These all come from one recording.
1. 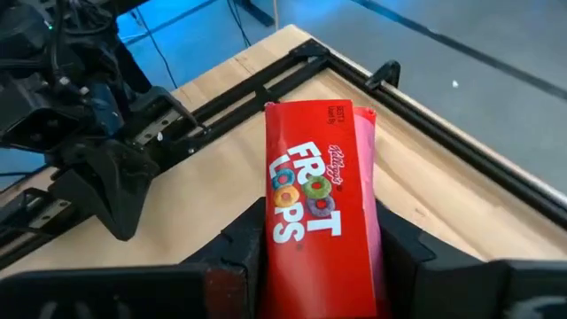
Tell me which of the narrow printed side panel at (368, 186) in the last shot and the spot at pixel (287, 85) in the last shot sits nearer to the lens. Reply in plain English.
It's the narrow printed side panel at (368, 186) in the last shot.
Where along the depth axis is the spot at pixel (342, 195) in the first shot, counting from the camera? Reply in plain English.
Around 7.6 centimeters.
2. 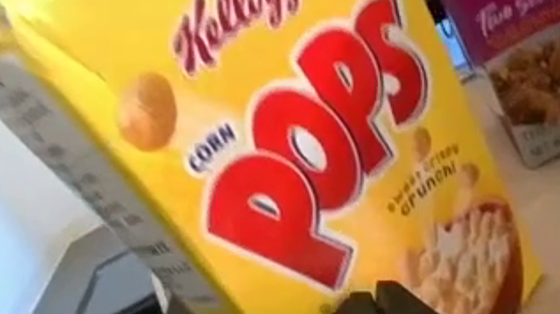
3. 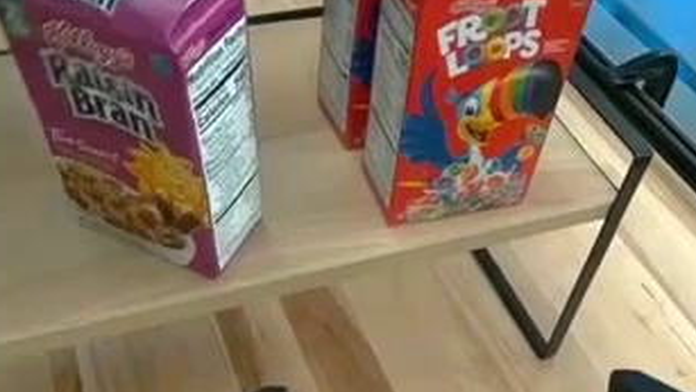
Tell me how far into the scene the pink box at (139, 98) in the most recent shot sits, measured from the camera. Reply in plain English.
Roughly 25.8 centimeters.
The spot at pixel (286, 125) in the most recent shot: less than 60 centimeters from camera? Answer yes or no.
yes
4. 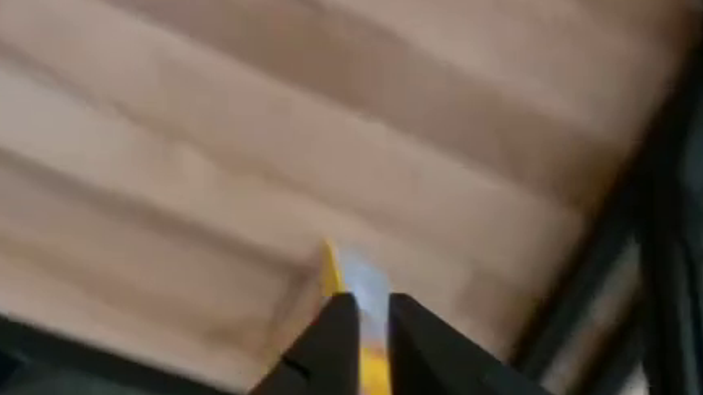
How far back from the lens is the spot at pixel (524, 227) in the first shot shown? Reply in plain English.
Depth: 35.8 centimeters.
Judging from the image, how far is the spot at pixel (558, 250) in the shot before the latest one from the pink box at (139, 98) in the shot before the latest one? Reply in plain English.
Roughly 38.3 centimeters.
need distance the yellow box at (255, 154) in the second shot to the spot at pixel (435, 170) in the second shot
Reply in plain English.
About 4.7 centimeters.
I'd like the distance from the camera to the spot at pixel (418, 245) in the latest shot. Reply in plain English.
31.0 centimeters, roughly.
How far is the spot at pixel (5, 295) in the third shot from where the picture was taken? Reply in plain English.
Estimated at 30.7 centimeters.
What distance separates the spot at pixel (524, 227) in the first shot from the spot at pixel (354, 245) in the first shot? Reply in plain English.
It's about 40.5 centimeters.
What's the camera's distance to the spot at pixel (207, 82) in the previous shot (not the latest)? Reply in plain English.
I'd estimate 25.7 centimeters.
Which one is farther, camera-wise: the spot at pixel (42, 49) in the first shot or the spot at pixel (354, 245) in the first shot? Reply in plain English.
The spot at pixel (42, 49) in the first shot is deeper.
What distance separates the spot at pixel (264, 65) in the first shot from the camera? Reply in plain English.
61.7 centimeters.
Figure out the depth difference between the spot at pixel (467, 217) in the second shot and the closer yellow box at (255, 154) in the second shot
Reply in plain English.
That's about 3.0 centimeters.
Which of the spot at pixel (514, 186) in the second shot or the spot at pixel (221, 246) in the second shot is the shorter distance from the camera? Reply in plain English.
The nearer one is the spot at pixel (221, 246) in the second shot.
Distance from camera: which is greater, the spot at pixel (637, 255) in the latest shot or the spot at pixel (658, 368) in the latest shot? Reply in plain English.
The spot at pixel (637, 255) in the latest shot is the farther one.
